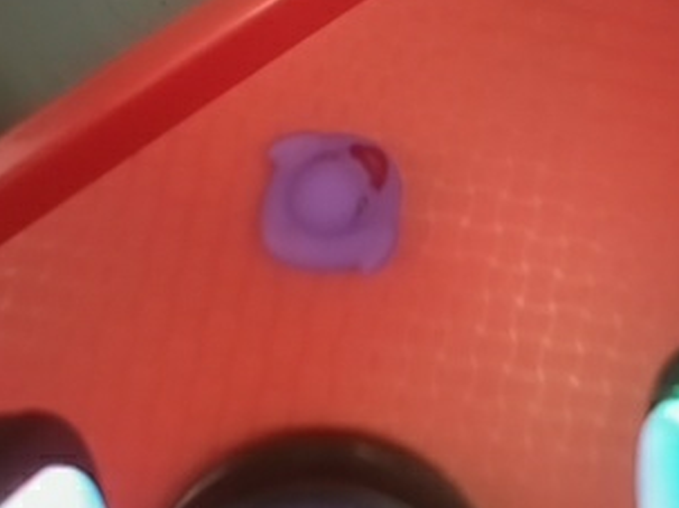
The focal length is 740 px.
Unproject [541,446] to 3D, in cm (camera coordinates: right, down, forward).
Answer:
(4.7, 4.6, 17.5)

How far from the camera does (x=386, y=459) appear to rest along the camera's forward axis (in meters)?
0.165

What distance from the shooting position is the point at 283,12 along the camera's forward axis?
0.165 metres

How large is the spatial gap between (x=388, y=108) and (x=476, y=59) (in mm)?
24

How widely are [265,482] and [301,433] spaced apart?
0.068 feet

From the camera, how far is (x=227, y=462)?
6.72 inches

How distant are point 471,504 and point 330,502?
4.1cm

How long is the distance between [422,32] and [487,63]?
0.057 ft

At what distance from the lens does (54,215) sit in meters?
0.176

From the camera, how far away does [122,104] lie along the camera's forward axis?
0.535 ft

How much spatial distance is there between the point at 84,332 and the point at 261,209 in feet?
0.165

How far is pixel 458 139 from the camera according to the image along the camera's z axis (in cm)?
17.5

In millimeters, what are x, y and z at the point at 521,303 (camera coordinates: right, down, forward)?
(43, 12, 175)

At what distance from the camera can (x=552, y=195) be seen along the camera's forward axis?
174 millimetres

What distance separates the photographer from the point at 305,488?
0.501 feet

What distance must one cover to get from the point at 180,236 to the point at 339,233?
4.2cm

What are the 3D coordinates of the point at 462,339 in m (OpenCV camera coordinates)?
(0.029, 0.020, 0.175)

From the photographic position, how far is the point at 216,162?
0.175 meters
